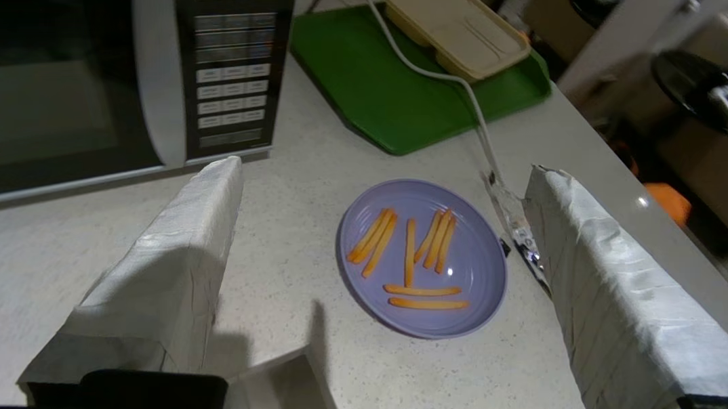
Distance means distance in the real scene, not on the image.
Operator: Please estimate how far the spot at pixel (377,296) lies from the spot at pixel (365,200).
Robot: It's about 0.110 m.
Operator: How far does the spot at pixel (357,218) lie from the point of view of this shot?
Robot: Somewhere near 0.488 m.
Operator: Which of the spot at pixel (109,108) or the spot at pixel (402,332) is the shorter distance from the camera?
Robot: It's the spot at pixel (109,108).
